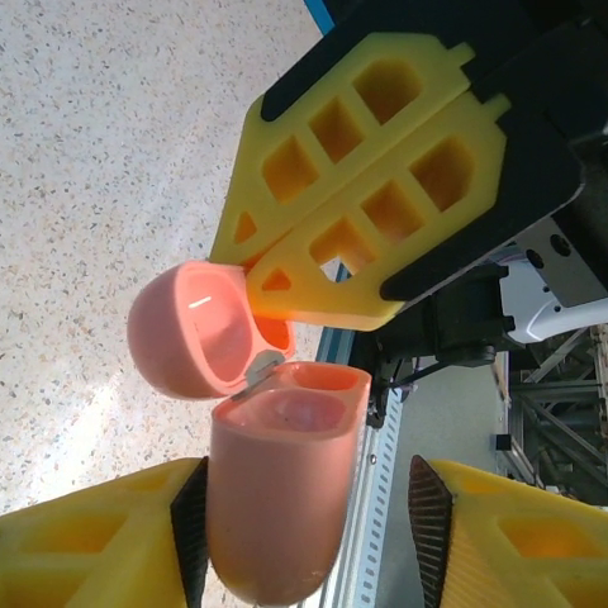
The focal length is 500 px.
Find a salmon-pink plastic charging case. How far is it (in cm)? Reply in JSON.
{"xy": [257, 556], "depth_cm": 6.6}
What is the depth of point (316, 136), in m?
0.097
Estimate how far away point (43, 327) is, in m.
0.240
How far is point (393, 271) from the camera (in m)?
0.091
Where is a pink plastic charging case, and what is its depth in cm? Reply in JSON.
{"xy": [195, 335], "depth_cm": 7.3}
